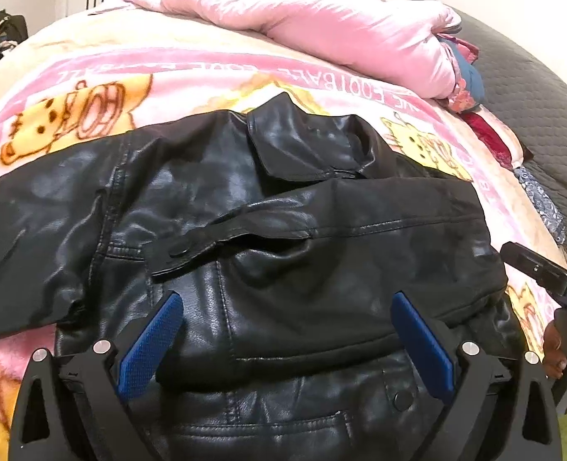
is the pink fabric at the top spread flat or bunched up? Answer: It's bunched up into a thick roll.
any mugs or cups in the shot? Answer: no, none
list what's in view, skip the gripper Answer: black jacket, cartoon-print bedding, rolled pink fabric, grey quilted surface, patterned cloth
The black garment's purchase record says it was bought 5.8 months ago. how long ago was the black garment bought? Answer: It was bought 5.8 months ago.
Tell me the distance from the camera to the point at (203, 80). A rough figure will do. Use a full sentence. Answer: Seen from the camera, the point at (203, 80) lies at a depth of 31 centimeters.
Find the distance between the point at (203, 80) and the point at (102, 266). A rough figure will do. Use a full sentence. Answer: The 3D distance between the point at (203, 80) and the point at (102, 266) comes to 30 centimeters.
